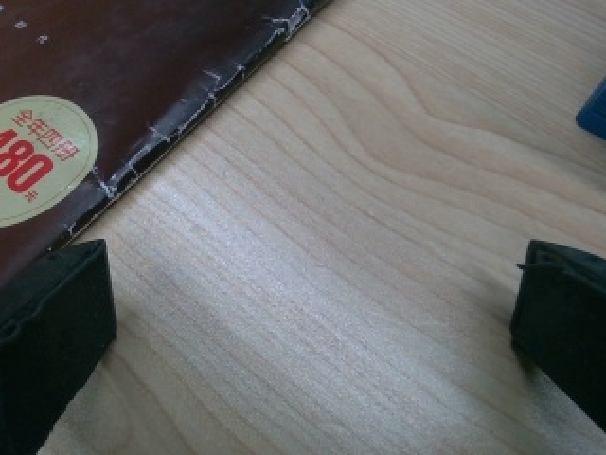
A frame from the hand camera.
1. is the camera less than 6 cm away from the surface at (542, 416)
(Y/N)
N
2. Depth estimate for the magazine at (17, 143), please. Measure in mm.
The magazine at (17, 143) appears at a camera distance of 111 mm.
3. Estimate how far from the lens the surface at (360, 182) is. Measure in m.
The camera is separated from the surface at (360, 182) by 0.116 m.
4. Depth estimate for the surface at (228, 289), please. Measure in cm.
In camera coordinates, the surface at (228, 289) has a depth of 10.0 cm.
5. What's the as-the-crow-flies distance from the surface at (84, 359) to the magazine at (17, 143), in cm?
As the crow flies, the surface at (84, 359) to the magazine at (17, 143) is 7.5 cm.
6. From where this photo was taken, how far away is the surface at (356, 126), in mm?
The surface at (356, 126) is at a depth of 124 mm.
